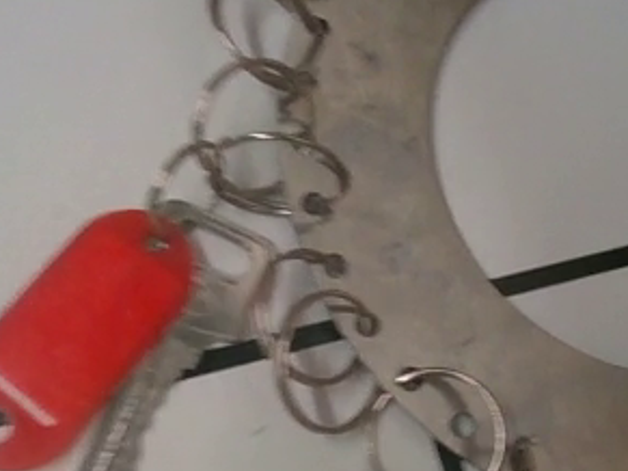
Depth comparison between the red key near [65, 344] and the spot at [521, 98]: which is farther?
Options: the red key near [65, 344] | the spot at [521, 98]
the spot at [521, 98]
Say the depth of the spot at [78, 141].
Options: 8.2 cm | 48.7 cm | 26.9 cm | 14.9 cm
14.9 cm
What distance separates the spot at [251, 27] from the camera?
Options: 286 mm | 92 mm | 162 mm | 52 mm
162 mm
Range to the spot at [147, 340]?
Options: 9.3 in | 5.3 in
5.3 in
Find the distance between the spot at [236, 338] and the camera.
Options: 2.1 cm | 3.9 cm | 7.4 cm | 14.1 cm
14.1 cm
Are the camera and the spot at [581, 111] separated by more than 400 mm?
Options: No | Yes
No
